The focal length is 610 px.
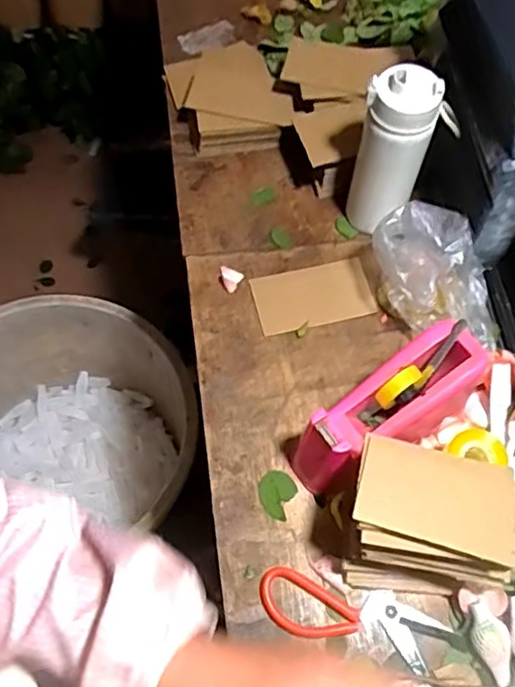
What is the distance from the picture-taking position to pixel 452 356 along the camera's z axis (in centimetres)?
59.8

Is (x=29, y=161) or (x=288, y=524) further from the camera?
(x=29, y=161)

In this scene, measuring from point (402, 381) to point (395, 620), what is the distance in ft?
0.756

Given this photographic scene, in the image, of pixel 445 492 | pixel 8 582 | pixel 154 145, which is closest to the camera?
pixel 8 582

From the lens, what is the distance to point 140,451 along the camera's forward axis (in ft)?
4.512

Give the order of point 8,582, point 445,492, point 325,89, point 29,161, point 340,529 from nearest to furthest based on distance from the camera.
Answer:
point 8,582 → point 445,492 → point 340,529 → point 325,89 → point 29,161

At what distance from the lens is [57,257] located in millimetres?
1778

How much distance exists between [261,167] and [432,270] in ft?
0.937

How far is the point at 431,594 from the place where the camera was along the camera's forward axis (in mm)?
575

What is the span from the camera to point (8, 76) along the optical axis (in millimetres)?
1720

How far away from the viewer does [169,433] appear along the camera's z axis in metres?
1.387

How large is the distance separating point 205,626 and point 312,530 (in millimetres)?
289

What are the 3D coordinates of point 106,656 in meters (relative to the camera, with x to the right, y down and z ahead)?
(-0.078, 0.162, 0.298)

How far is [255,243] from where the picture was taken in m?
0.784

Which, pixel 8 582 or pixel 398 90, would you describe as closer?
pixel 8 582

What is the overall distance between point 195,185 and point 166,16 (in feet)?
0.878

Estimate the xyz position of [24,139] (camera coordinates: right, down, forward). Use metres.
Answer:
(-0.666, -0.567, 1.855)

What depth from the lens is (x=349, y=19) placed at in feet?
3.198

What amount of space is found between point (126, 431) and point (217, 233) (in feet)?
2.345

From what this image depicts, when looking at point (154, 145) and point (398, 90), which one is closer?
point (398, 90)

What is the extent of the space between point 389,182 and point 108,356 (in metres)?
0.813

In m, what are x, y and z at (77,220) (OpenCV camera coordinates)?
(-0.506, -0.331, 1.787)

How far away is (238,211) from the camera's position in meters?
0.810
